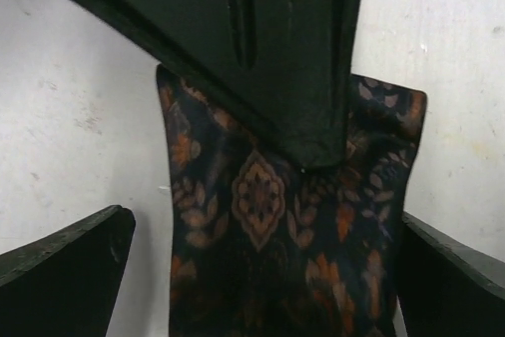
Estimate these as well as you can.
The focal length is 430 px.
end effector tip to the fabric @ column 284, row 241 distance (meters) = 0.045
